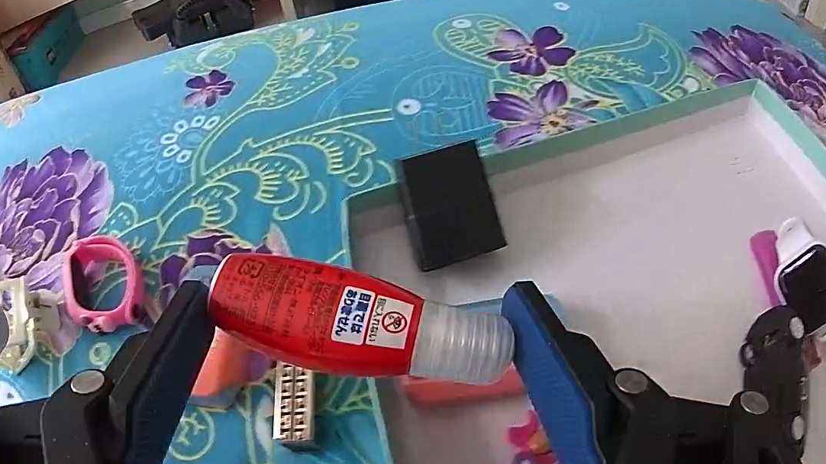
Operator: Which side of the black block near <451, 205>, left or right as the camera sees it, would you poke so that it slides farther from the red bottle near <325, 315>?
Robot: Left.
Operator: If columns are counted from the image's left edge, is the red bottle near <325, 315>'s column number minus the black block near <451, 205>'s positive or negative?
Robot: Negative.
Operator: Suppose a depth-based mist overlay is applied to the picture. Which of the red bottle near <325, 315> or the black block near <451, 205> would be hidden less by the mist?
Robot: The red bottle.
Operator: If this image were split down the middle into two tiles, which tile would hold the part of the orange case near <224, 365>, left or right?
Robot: Left.
